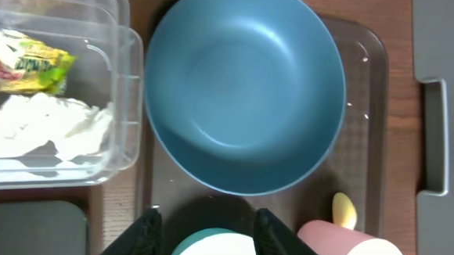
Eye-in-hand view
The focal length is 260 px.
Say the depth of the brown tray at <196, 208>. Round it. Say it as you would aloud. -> twenty-seven centimetres
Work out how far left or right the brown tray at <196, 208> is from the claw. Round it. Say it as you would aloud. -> left by one centimetre
